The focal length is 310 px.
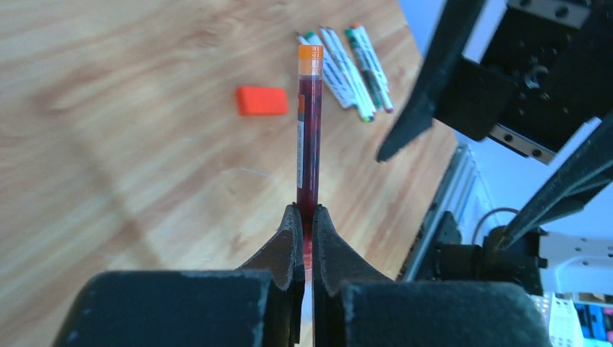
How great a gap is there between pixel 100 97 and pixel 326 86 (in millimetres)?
239

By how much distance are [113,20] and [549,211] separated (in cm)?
31.4

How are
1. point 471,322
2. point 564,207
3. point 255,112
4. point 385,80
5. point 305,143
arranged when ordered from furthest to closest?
point 385,80, point 255,112, point 564,207, point 305,143, point 471,322

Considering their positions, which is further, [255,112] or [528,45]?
[255,112]

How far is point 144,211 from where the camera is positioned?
221mm

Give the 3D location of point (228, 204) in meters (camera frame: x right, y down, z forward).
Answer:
(-0.071, 0.024, 0.267)

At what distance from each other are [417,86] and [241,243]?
186 mm

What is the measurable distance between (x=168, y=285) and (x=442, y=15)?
0.693ft

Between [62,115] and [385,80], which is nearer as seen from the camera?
[62,115]

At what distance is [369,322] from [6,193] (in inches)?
8.92

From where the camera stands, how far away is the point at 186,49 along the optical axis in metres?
0.260

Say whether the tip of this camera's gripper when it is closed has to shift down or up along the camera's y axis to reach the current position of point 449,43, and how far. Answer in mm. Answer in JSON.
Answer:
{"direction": "up", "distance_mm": 97}

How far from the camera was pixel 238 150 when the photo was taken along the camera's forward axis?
0.923 ft

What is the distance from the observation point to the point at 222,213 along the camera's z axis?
0.860ft

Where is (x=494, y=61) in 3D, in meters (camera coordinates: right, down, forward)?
(0.120, -0.076, 0.204)

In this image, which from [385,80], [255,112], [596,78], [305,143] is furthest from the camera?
[385,80]

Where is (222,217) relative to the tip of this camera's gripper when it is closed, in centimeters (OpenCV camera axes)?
(-7.4, 1.7, 11.2)

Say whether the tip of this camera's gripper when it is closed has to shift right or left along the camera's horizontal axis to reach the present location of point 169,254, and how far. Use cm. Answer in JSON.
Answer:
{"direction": "left", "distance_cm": 10.3}

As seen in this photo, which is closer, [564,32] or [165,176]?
[564,32]

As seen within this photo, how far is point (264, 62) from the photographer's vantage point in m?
0.317

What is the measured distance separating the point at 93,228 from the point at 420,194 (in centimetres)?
43.8

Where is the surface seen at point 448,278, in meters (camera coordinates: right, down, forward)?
(0.204, 0.153, 0.465)

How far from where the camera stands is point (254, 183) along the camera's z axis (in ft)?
0.948

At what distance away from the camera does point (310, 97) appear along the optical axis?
0.121 m

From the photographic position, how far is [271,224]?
29.4 centimetres

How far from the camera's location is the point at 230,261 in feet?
0.856

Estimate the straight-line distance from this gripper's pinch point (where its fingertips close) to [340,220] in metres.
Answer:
0.219
